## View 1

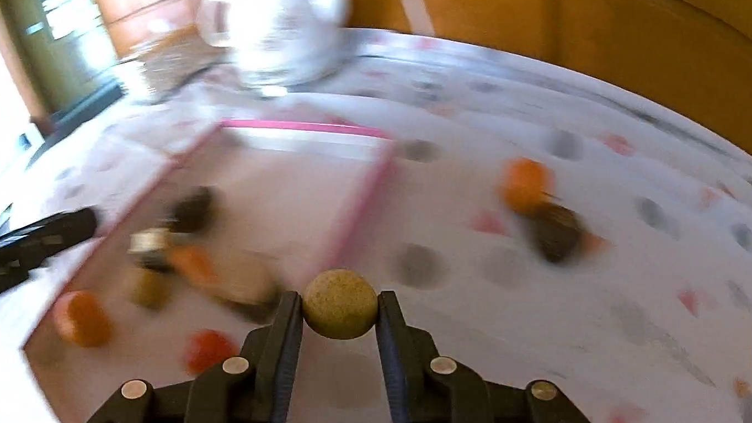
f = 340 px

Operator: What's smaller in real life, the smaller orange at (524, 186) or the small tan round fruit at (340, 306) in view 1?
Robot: The small tan round fruit
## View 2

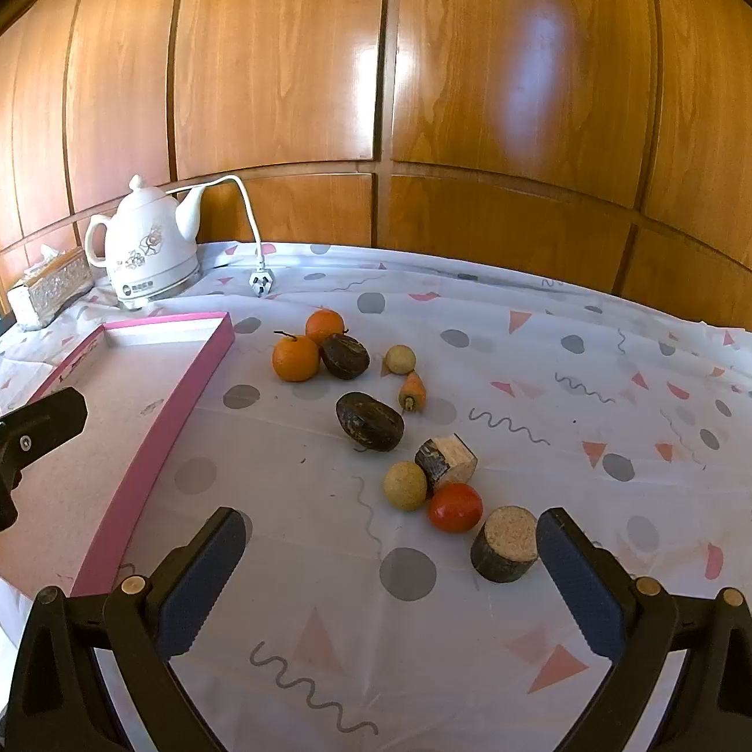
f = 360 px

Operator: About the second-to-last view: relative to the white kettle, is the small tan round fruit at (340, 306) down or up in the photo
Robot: Down
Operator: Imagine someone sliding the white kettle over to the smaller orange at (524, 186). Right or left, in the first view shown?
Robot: Right
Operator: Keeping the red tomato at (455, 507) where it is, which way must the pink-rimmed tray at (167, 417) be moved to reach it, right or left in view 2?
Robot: Right
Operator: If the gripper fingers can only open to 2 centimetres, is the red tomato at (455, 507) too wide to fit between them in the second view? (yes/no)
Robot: Yes
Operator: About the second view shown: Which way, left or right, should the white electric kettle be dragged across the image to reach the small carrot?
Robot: Right
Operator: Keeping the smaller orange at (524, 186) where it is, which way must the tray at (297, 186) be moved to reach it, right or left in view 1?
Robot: Right
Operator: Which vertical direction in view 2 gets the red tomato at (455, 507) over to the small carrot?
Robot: Up
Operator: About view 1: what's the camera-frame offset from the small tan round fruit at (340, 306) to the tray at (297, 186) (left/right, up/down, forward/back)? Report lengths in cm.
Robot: 3.3 centimetres left, 5.0 centimetres up, 16.5 centimetres forward
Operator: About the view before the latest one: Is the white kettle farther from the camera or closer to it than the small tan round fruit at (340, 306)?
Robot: Farther
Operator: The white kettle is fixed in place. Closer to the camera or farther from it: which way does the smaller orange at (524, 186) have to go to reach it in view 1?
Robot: Farther
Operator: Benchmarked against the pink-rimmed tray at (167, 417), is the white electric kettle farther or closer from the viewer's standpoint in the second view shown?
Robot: Farther
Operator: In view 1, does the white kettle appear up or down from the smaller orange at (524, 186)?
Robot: Up
